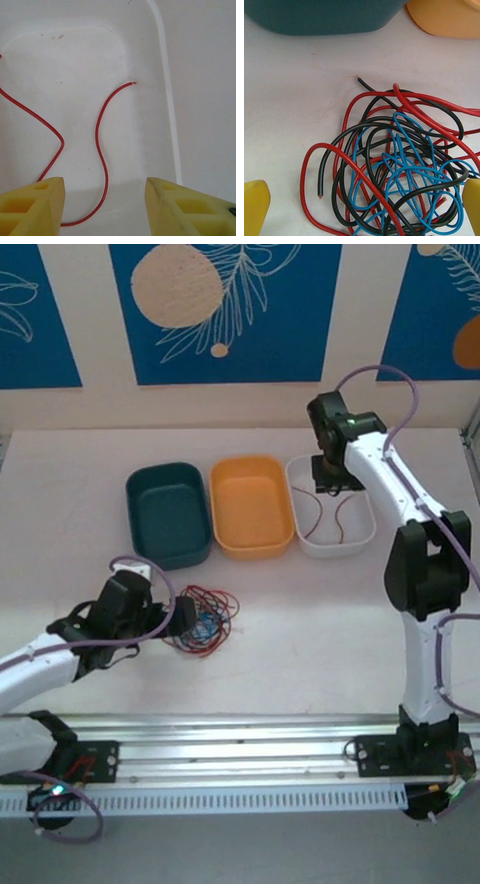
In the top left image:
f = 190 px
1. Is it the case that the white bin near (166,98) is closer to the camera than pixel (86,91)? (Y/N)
Y
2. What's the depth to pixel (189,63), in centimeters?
approx. 23.2 centimeters
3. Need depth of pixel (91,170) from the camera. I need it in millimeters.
approx. 210 millimeters
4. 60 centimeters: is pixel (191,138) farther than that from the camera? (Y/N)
N
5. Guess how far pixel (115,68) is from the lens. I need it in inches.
approx. 8.2 inches
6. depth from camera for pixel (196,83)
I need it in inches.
approx. 9.3 inches
